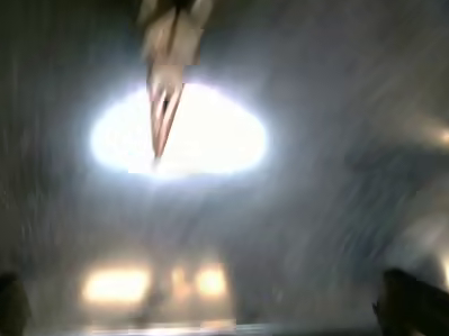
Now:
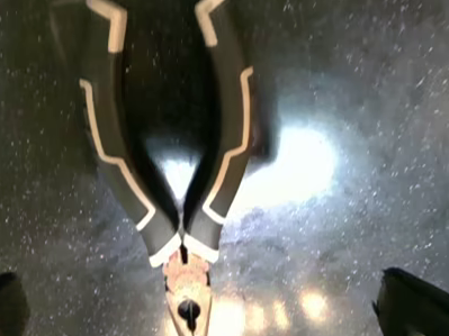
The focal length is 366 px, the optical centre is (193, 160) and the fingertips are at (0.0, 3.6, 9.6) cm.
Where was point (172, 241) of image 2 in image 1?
[166, 16]
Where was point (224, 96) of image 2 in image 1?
out of view
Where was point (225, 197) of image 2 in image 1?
out of view
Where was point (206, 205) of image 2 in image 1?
out of view
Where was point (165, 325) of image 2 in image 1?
[139, 100]
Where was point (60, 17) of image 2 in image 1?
out of view
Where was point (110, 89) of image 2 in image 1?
out of view
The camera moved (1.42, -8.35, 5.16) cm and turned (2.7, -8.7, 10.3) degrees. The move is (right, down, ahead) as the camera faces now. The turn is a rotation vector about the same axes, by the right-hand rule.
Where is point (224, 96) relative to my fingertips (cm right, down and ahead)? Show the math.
In image 1: out of view, so can't triangulate
Depth ≈ 11.7 cm
Right of the camera = (x − centre x) × depth / focal length = (224 − 193) × 11.7 / 366 = 1.0 cm
Down from the camera = (y − centre y) × depth / focal length = (96 − 160) × 11.7 / 366 = -2.0 cm
From the fingertips = (right, down, depth) − fingertips = (1.0, -2.0, 11.7) − (0.0, 3.6, 9.6) = (1.0, -5.6, 2.1) cm
Between the fingers? no
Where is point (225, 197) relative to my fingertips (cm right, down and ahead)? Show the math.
In image 1: out of view, so can't triangulate
Depth ≈ 12.8 cm
Right of the camera = (x − centre x) × depth / focal length = (225 − 193) × 12.8 / 366 = 1.1 cm
Down from the camera = (y − centre y) × depth / focal length = (197 − 160) × 12.8 / 366 = 1.3 cm
From the fingertips = (right, down, depth) − fingertips = (1.1, 1.3, 12.8) − (0.0, 3.6, 9.6) = (1.1, -2.3, 3.2) cm
Between the fingers? no
